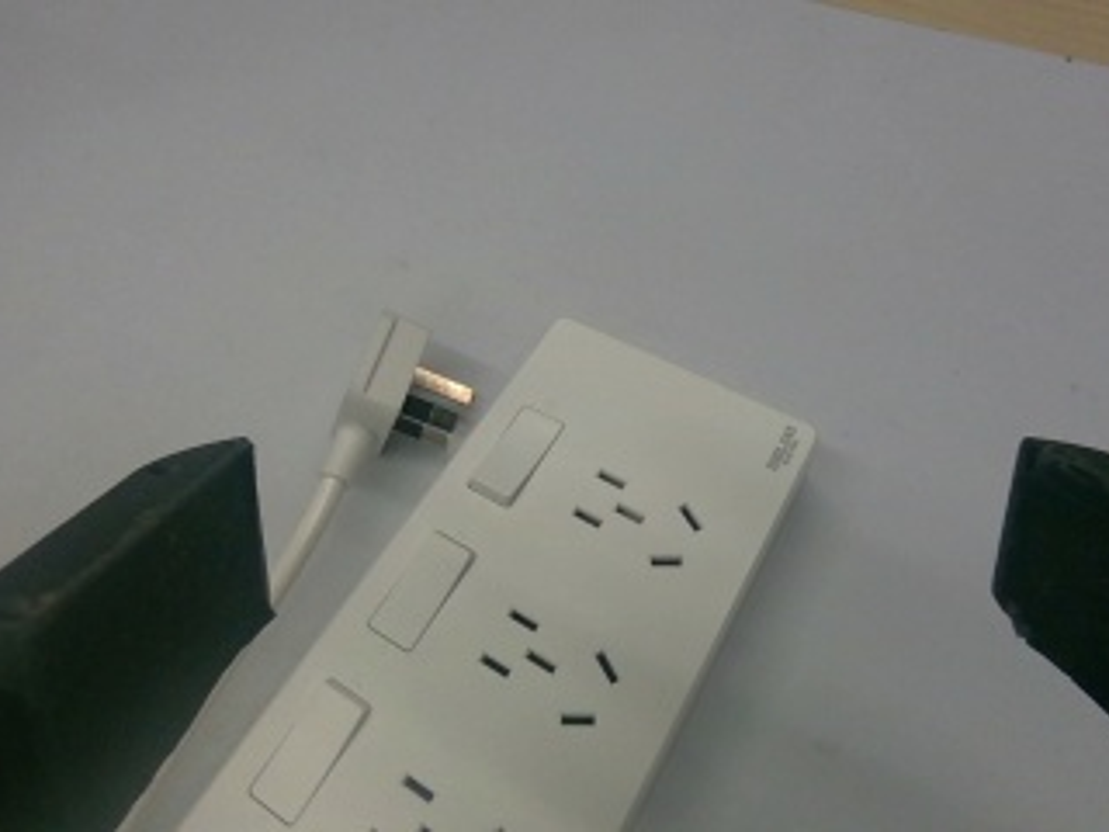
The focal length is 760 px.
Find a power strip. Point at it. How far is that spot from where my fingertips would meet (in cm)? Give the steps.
Where the fingertips would meet: at (616, 459), depth ≈ 11.2 cm
Power strip: at (479, 705), depth ≈ 17.5 cm
Forward = object depth - fingertip depth = 17.5 - 11.2 = 6.3 cm
Right of the fingertips ≈ -2.7 cm
Down from the fingertips ≈ 6.1 cm
Straight-line distance = √(forward² + right² + down²) = √(6.3² + (-2.7)² + 6.1²) = 9.2 cm
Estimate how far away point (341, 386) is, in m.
0.255
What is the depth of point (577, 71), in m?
0.334
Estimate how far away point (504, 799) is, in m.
0.164
